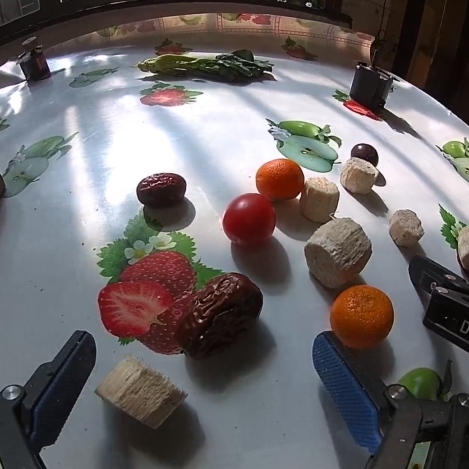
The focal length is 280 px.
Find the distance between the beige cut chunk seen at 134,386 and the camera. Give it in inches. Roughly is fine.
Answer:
~4 in.
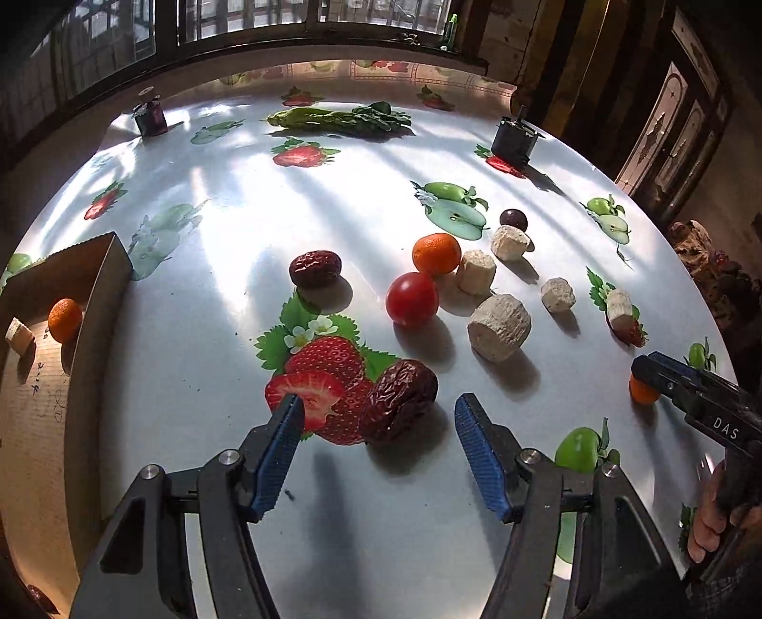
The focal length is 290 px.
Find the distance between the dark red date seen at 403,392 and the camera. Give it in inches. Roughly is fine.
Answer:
~5 in.
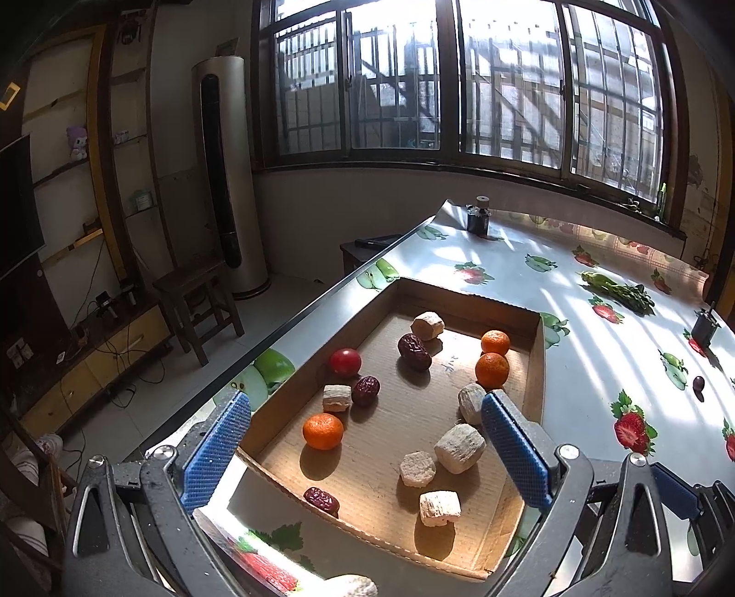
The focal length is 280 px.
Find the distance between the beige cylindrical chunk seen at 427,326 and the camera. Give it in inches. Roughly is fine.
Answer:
~12 in.
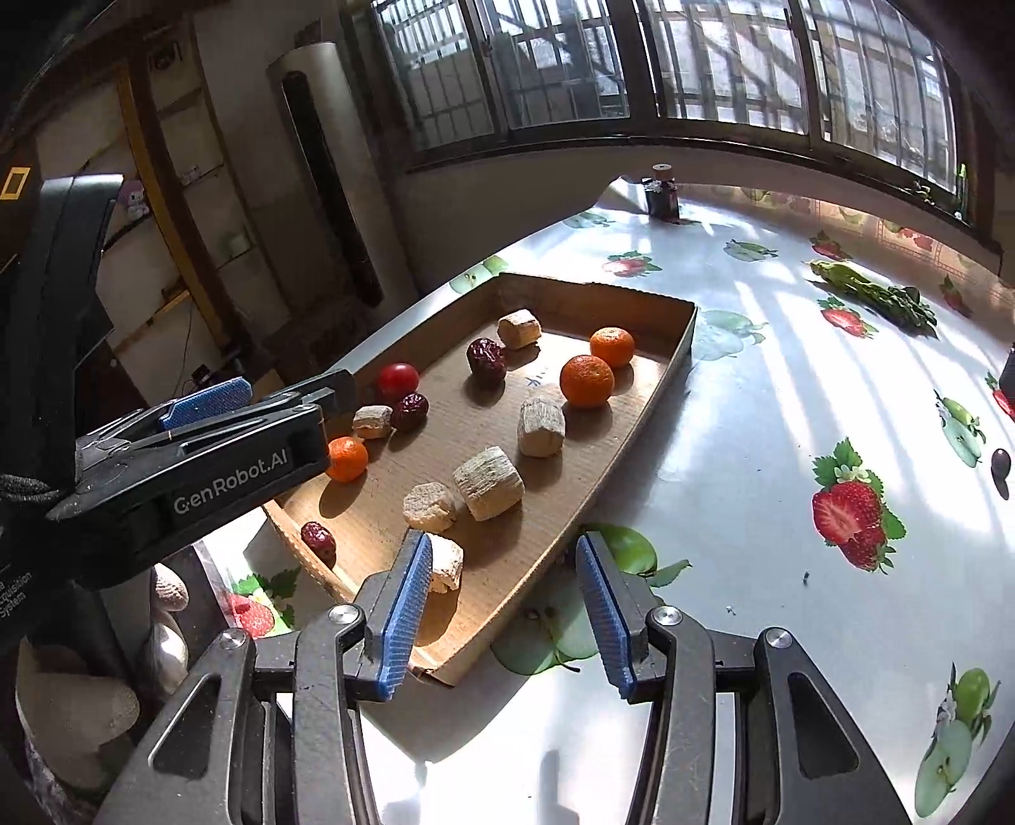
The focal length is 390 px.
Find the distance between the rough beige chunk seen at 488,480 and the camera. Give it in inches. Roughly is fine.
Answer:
~8 in.
